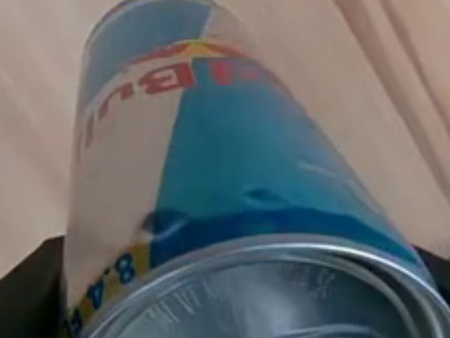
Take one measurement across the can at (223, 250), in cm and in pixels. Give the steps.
True span ≈ 4.3 cm
Edges: (66, 250), (413, 250)
Apparent span = 413 - 66 = 347 px
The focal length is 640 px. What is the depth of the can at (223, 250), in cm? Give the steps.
Depth = focal length × true span / apparent span = 640 × 4.3 / 347 = 7.9 cm
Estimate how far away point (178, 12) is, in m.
0.146
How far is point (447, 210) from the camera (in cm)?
27.6
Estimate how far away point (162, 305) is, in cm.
7.3
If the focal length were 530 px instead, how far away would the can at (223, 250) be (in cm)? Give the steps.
Depth = focal length × true span / apparent span = 530 × 4.3 / 347 = 6.6 cm
